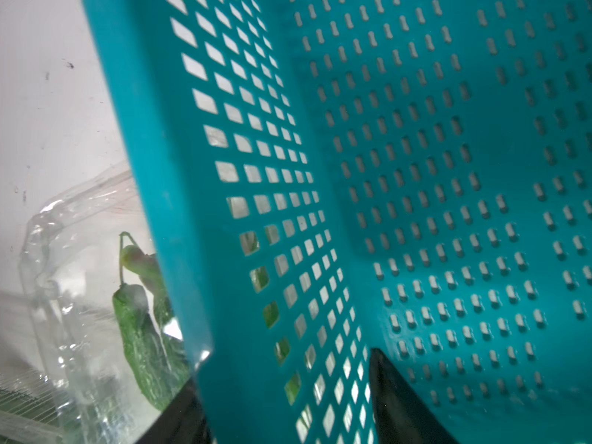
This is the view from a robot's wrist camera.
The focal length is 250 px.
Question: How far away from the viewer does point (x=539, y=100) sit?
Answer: Depth: 4.9in.

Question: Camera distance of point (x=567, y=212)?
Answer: The depth is 5.0in.

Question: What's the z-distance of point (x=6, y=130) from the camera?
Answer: Point (x=6, y=130) sits about 8.1in away.

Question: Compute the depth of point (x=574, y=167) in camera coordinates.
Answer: I'd say 4.9in.

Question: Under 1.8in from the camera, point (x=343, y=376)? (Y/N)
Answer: N

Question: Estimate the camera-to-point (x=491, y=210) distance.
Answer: That's 5.3in.

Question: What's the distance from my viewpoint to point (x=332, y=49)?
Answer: Looks like 5.7in.

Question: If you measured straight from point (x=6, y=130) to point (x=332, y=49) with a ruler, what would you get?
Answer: I'd say 10.7in.

